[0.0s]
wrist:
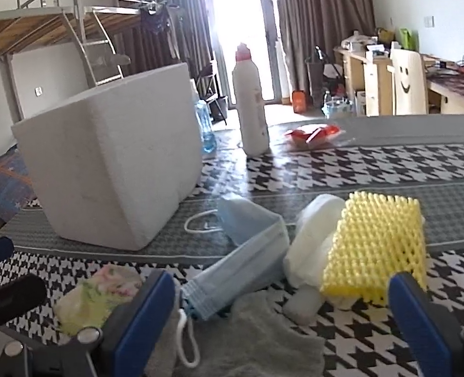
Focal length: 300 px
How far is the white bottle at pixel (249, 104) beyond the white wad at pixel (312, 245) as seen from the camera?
Approx. 19.9 cm
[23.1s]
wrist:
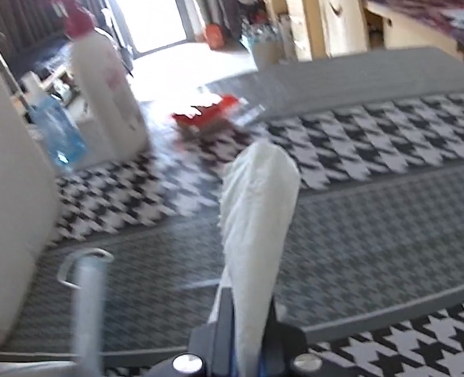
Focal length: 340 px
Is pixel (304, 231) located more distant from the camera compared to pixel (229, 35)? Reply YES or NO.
NO
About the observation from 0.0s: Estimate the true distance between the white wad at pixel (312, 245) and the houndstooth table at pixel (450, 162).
Approx. 26.6 cm
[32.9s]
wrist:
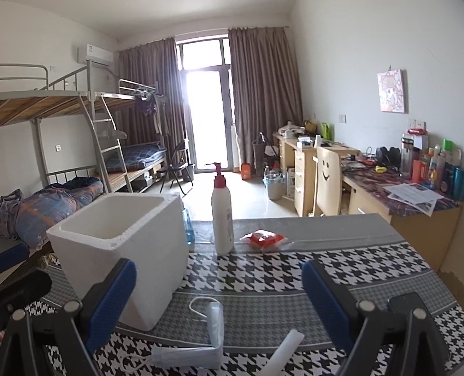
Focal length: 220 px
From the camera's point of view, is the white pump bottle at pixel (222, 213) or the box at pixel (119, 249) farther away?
The white pump bottle
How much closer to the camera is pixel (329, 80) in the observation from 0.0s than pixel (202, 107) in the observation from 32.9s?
83.0 cm
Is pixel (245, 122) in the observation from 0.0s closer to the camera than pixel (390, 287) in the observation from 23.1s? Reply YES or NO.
NO
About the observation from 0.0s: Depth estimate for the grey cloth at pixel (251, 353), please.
Approx. 15.4 cm
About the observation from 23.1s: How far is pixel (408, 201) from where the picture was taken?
Approx. 22.5 cm
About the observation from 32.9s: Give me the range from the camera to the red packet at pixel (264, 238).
Approx. 46.3 cm
